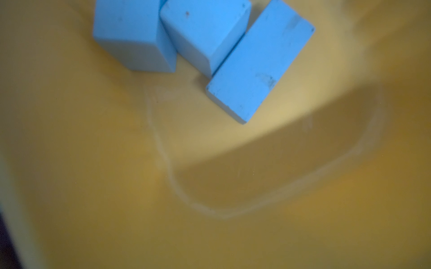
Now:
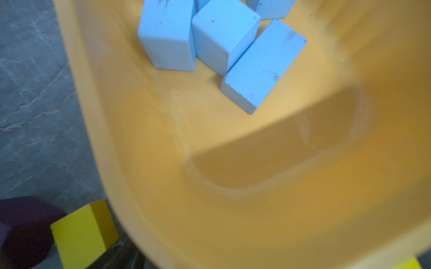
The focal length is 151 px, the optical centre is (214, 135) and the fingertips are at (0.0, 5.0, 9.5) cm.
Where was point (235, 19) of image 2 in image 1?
[217, 9]
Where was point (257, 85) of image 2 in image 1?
[248, 93]
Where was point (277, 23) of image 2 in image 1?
[277, 4]
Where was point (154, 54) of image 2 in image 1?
[120, 56]
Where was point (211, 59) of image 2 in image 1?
[193, 58]
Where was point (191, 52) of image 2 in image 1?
[165, 52]
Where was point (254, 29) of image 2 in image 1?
[244, 19]
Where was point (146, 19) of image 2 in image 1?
[101, 15]
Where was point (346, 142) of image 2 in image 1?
[354, 153]
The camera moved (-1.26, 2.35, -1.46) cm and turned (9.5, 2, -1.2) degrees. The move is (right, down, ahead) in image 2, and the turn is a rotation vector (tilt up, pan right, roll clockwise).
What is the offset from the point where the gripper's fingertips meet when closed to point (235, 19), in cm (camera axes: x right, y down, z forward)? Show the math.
Match in image 1: (217, 9)
Lens distortion: small
With the camera's turn undone = (217, 9) rotated by (-9.5, -2, 1.2) degrees = (214, 47)
Disparity in y = 47 - 19 = 28 px
Pixels from centre = 47 - 135 = -88 px
Depth = (focal length × move down - pixels from centre × move ahead) / disparity = (151 × 2.35 - (-88) × (-1.46)) / 28 = (354.85 - 128.48) / 28 = 226.37 / 28 = 8.1 cm
Right of the camera ≈ 1.1 cm
Down from the camera ≈ -5.9 cm
From the fingertips = (right, down, depth) - fingertips = (1.1, -5.9, 8.1) - (0.0, 5.0, 9.5) = (1.1, -10.9, -1.4) cm
Between the fingers? no
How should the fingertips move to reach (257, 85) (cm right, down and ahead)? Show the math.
Match in image 1: (248, 93)
Lens distortion: small
With the camera's turn undone = (248, 93) rotated by (-9.5, -2, 1.2) degrees = (242, 120)
Disparity in y = 120 - 85 = 35 px
Pixels from centre = 120 - 135 = -15 px
Depth = (focal length × move down - pixels from centre × move ahead) / disparity = (151 × 2.35 - (-15) × (-1.46)) / 35 = (354.85 - 21.9) / 35 = 332.95 / 35 = 9.5 cm
Right of the camera = (x - centre x) × depth / focal length = (257 - 214) × 9.5 / 151 = 2.7 cm
Down from the camera = (y - centre y) × depth / focal length = (85 - 135) × 9.5 / 151 = -3.1 cm
From the fingertips = (right, down, depth) - fingertips = (2.7, -3.1, 9.5) - (0.0, 5.0, 9.5) = (2.7, -8.1, 0.0) cm
Between the fingers? no
